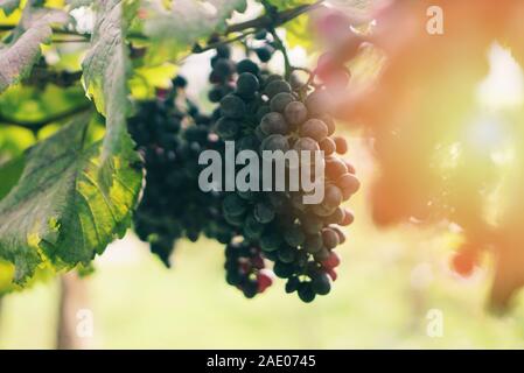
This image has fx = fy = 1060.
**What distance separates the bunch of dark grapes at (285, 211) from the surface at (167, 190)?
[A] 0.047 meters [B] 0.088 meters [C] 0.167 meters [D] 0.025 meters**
C

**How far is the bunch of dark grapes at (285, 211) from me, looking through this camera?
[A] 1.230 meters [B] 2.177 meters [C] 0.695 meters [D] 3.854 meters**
C

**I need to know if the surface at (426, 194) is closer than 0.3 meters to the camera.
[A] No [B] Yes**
A

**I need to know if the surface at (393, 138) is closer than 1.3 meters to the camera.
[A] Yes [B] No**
A

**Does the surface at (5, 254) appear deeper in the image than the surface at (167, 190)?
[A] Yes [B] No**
B

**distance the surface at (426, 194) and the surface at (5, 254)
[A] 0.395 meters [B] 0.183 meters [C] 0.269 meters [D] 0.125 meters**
C

